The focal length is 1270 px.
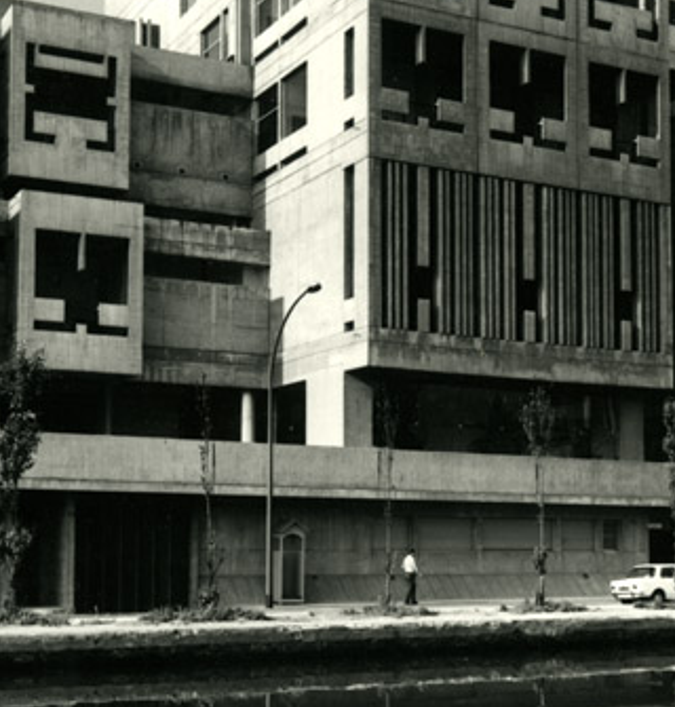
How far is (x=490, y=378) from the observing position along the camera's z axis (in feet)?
146

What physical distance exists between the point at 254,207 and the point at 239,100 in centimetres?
445

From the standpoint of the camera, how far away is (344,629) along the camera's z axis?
89.2ft

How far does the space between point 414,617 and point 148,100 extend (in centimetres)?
2487

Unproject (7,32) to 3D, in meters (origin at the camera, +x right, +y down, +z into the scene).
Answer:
(-11.13, -10.76, 43.12)

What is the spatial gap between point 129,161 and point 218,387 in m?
8.71

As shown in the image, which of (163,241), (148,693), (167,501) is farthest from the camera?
(163,241)

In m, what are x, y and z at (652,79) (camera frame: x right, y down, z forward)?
(11.72, -10.16, 49.52)

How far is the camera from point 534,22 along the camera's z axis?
4709 cm

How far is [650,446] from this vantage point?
173ft

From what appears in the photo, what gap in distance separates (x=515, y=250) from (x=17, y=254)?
17.2 metres

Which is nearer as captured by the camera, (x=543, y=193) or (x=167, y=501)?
(x=167, y=501)

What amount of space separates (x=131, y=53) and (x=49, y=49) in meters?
4.09

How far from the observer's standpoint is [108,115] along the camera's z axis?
145ft

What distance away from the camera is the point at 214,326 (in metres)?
45.4

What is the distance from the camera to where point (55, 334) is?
133 feet

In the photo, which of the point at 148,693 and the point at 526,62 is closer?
the point at 148,693

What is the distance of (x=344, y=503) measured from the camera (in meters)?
39.9

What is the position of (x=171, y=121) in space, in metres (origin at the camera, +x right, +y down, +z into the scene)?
(-6.24, -8.67, 48.22)

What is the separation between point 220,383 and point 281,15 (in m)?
14.5

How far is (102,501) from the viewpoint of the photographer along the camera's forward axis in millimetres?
37042

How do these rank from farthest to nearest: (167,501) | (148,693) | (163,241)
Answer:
(163,241), (167,501), (148,693)

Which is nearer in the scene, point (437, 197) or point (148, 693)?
point (148, 693)
